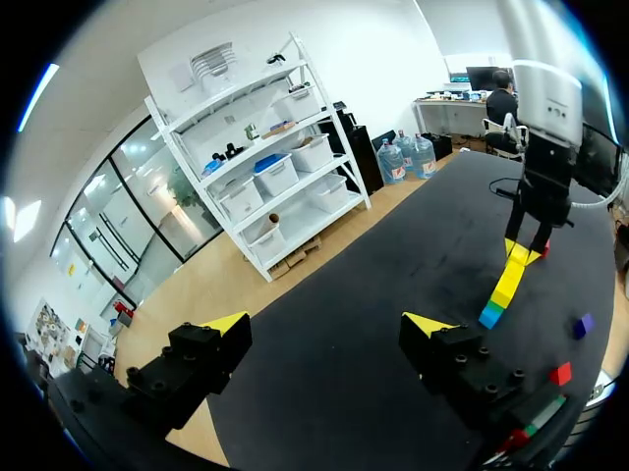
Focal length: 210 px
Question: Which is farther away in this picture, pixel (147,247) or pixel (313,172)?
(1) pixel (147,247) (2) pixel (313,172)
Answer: (1) pixel (147,247)

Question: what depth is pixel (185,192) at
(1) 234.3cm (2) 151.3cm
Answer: (1) 234.3cm

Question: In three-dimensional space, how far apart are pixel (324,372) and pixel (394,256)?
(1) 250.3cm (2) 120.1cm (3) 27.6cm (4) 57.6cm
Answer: (3) 27.6cm

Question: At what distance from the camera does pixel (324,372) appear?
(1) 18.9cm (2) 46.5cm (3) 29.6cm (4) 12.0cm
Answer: (3) 29.6cm

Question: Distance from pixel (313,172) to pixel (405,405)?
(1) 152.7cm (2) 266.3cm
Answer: (1) 152.7cm

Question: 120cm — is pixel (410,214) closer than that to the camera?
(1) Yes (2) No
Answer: (1) Yes

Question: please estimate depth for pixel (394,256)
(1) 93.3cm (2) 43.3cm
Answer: (2) 43.3cm

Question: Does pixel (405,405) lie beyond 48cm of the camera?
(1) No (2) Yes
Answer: (1) No

